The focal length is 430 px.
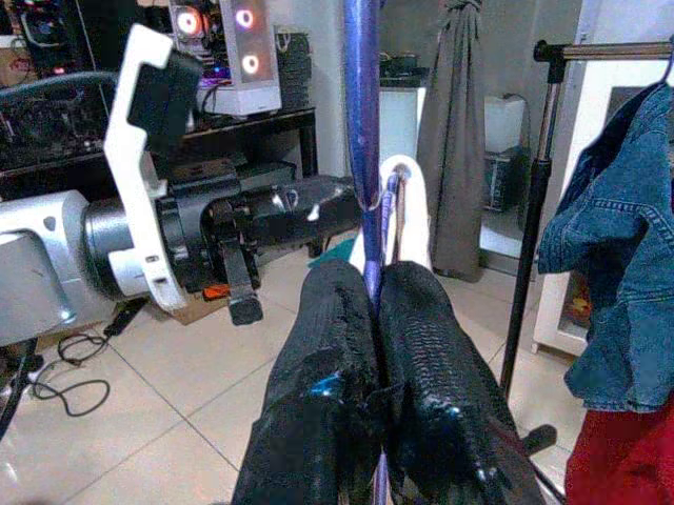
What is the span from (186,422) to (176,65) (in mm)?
1164

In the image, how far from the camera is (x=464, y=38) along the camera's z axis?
130.0cm

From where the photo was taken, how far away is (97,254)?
18.6 centimetres

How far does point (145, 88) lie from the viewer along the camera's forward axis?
156 millimetres

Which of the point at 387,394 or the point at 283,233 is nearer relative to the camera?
the point at 387,394

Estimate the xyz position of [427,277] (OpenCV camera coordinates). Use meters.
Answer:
(0.018, 0.006, 0.085)

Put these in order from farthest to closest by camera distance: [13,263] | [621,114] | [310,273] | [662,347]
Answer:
1. [621,114]
2. [662,347]
3. [13,263]
4. [310,273]

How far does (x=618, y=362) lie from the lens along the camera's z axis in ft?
1.579

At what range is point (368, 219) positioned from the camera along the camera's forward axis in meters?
0.080

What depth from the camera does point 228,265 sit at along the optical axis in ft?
0.599

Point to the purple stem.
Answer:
(361, 117)

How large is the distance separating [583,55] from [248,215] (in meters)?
0.617

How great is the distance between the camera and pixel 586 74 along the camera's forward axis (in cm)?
92.1

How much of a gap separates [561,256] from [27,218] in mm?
573

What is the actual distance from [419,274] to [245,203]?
12.8 cm

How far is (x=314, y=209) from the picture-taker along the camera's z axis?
19.9 cm

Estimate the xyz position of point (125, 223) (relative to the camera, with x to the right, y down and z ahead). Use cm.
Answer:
(-9.3, -1.1, 18.7)

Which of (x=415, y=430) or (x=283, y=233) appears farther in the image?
(x=283, y=233)
